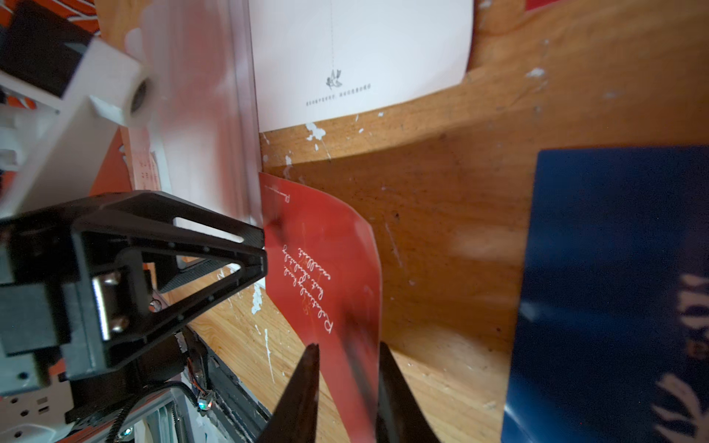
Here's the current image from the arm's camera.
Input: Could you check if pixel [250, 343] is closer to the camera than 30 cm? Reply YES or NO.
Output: YES
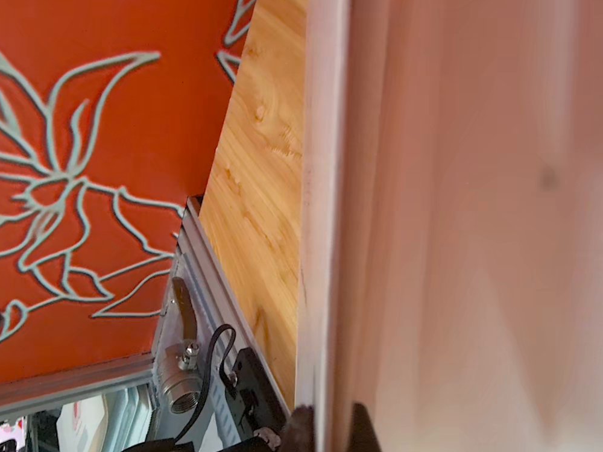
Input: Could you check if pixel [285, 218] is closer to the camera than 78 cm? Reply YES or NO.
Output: YES
